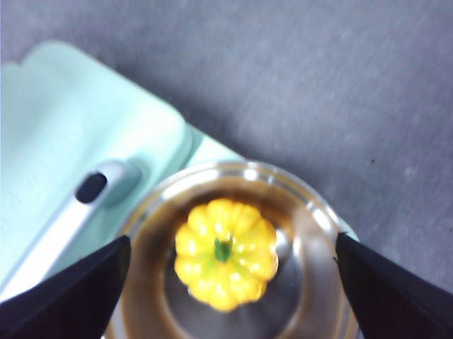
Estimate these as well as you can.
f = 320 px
Looking at this frame, how far are the fingertips from the pumpkin at (224, 253)?
108 millimetres.
